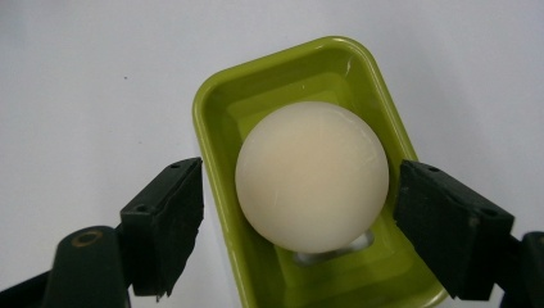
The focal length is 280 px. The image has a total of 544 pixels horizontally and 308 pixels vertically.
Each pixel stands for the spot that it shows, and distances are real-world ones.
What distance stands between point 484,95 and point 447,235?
0.13 metres

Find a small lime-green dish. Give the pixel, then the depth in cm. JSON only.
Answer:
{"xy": [282, 82], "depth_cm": 14.8}

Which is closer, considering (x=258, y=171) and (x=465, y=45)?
(x=258, y=171)

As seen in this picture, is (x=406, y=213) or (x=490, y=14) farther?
(x=490, y=14)

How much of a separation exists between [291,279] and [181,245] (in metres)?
0.08

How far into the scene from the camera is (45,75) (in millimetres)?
191

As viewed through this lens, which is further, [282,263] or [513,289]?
[282,263]

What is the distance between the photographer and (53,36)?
197 millimetres

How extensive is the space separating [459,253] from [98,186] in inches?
7.23

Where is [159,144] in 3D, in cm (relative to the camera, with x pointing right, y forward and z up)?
(-6.9, 17.2, 0.6)

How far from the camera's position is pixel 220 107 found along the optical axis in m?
0.14

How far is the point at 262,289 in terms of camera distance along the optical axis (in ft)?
0.40

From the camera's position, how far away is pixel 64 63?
0.19 m

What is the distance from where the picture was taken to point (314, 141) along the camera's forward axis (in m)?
0.12

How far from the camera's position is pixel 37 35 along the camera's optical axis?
0.652 ft

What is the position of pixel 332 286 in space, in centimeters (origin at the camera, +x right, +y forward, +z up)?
(3.0, 13.4, -6.4)

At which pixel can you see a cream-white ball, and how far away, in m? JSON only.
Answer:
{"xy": [312, 175], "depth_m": 0.116}

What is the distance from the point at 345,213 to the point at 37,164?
0.19m

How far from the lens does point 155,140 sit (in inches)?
6.80
